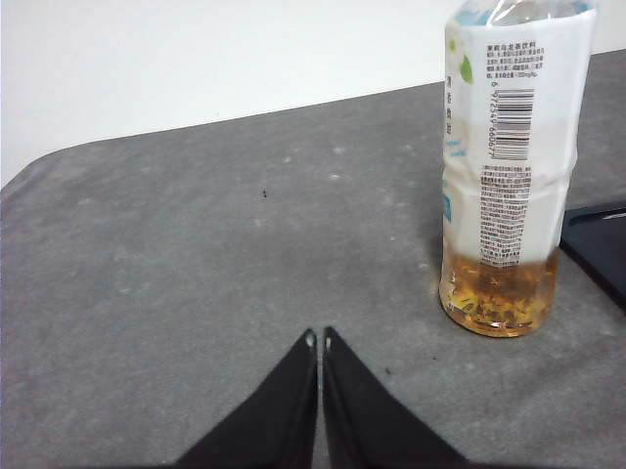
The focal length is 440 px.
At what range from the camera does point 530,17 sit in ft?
0.57

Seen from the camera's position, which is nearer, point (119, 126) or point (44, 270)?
point (44, 270)

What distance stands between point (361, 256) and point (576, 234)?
6.22 inches

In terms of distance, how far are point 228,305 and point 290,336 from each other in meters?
0.06

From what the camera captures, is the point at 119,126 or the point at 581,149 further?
the point at 119,126

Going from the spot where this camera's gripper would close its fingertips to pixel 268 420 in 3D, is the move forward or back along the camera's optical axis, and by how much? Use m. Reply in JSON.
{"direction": "back", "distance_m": 0.046}

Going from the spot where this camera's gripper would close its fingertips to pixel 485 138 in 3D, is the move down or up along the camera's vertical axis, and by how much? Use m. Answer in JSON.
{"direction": "up", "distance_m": 0.074}

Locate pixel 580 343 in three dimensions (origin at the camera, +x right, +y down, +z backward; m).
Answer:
(0.147, 0.062, -0.253)

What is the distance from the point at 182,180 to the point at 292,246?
21.3 cm

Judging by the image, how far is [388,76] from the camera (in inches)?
26.63

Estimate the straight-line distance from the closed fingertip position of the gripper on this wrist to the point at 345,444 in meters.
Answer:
0.04

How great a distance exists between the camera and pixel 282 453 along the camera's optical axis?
7.2 cm

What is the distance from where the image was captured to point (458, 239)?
0.25 meters

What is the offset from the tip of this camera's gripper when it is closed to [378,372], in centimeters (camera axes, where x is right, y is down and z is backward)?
(3.2, 4.9, -13.1)

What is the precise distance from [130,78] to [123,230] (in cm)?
30.5

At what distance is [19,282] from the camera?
38.3cm

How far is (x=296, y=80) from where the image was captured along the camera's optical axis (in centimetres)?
66.3

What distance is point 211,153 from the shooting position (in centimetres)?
57.5

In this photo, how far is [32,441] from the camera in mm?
247

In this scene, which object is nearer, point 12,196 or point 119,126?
point 12,196

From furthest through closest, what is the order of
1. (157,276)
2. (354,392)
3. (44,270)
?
(44,270) → (157,276) → (354,392)

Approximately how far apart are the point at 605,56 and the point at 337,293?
0.65 m

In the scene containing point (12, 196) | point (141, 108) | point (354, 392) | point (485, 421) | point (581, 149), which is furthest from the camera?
point (141, 108)

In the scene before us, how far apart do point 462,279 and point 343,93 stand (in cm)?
49.2

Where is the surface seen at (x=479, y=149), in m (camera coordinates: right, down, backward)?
(0.074, -0.040, -0.208)

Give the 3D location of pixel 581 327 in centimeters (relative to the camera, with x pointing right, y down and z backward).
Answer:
(15.3, 5.4, -26.2)

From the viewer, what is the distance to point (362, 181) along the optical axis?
454 mm
